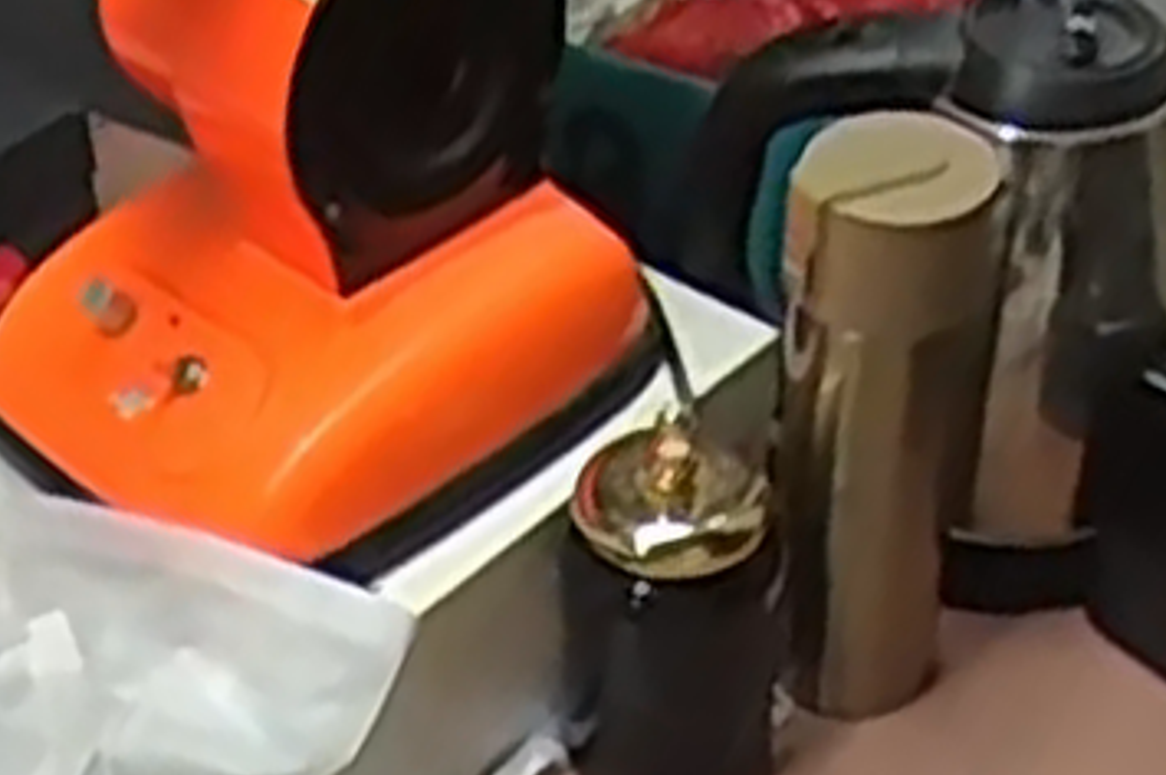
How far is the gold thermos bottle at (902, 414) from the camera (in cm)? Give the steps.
Edge pixels: (906, 111), (852, 722)
Physical size: about 22.4 cm
Size in the image = sqrt((906 - 852)^2 + (722 - 111)^2) = 613 px
Focal length: about 2230 px
Depth = focal length * physical size / size in the image = 2230 * 22.4 / 613 = 81.5 cm
